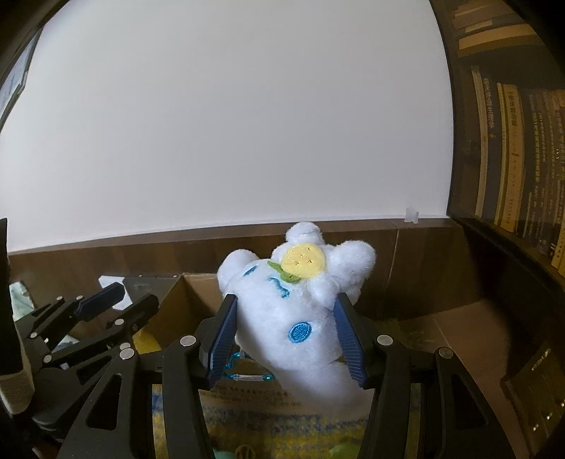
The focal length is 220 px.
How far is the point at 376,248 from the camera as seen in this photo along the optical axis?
1.028ft

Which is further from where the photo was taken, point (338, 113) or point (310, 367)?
point (338, 113)

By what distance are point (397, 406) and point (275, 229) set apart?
0.291 m

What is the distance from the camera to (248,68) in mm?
240

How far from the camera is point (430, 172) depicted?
0.305 m

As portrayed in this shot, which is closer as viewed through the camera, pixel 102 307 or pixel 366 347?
pixel 366 347

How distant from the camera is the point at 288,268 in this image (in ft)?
0.388

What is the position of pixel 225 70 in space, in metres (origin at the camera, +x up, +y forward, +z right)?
(0.254, 0.240, -0.089)

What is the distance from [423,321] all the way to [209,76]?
1.949 feet

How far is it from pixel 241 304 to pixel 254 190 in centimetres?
24.2

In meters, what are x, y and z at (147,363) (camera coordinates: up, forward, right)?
(-0.045, 0.060, -0.052)

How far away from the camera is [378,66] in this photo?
23.2cm

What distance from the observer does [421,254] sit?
0.319m

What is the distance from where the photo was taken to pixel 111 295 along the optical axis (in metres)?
0.144

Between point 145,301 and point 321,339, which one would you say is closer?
point 321,339

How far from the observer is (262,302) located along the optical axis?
0.347 feet

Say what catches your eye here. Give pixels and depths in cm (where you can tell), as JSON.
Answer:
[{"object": "box", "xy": [191, 293], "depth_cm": 32.3}, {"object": "bookshelf", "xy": [512, 141]}, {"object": "white plush toy", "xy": [297, 300], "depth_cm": 10.4}, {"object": "blue carabiner", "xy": [247, 376]}]

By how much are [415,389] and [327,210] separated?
32.0cm
